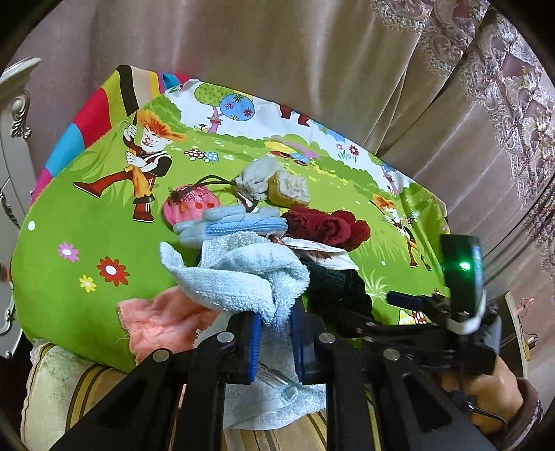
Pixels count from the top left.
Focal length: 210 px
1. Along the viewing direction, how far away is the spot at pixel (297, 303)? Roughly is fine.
It's 11 centimetres away.
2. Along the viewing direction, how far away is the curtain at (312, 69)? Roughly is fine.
It's 42 centimetres away.
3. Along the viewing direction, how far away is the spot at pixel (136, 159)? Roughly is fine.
It's 27 centimetres away.
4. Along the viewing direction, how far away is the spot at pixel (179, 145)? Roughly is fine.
It's 34 centimetres away.
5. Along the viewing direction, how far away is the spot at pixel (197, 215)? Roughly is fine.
It's 23 centimetres away.
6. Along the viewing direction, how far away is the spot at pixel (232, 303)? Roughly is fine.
It's 10 centimetres away.
